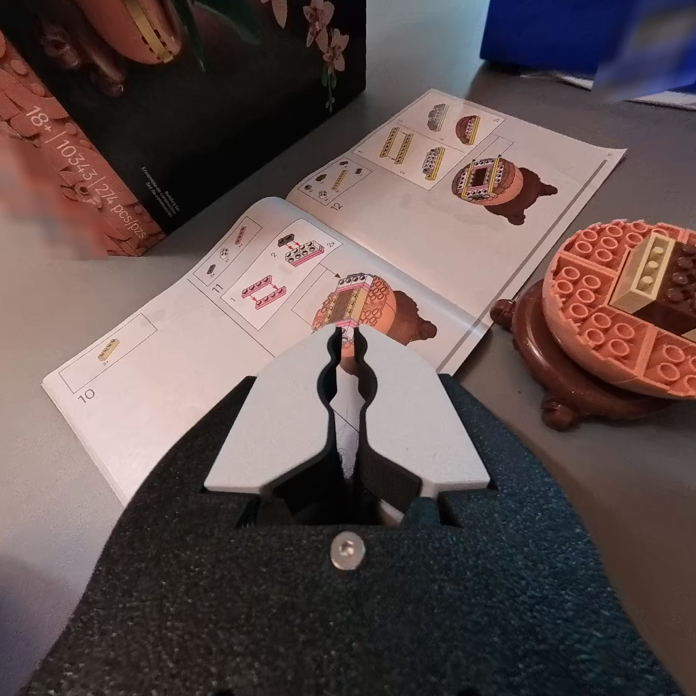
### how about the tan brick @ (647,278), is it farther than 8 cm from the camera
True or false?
True

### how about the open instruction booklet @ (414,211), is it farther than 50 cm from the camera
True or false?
False

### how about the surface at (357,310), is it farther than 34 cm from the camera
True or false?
False

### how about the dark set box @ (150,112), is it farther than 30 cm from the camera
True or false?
False

